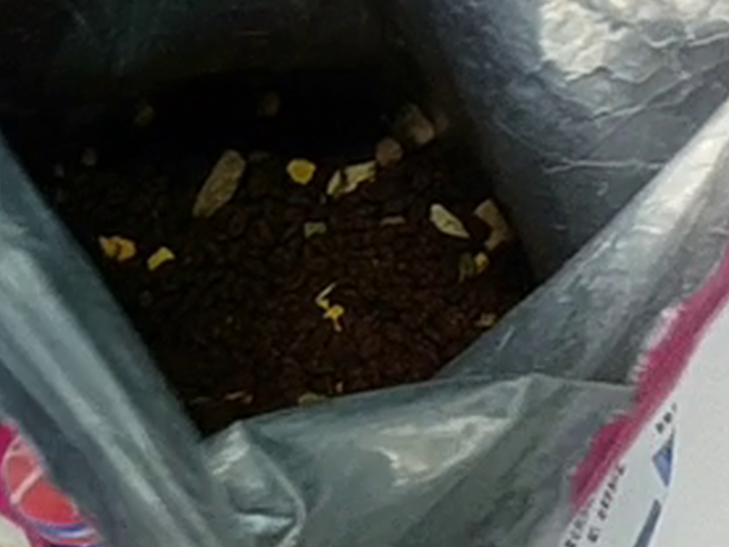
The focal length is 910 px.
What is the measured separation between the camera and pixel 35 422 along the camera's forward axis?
0.243ft

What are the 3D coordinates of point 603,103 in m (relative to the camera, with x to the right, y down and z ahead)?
(0.051, -0.034, 0.186)

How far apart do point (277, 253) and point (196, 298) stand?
0.031 meters

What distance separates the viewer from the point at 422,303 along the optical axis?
290 mm

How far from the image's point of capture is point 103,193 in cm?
30.8

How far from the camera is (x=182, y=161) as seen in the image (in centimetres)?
31.1

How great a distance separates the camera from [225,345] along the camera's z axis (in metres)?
0.287

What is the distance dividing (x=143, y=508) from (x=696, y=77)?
13.7 centimetres

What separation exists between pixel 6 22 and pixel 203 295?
4.33 inches

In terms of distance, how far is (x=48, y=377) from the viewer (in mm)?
78

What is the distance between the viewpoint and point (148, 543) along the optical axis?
7.4 cm

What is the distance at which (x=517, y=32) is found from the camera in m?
0.187

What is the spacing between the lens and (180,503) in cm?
7.9

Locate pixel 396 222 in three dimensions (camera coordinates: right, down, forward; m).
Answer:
(0.011, -0.017, 0.302)

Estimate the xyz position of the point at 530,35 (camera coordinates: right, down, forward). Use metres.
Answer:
(0.036, -0.049, 0.185)
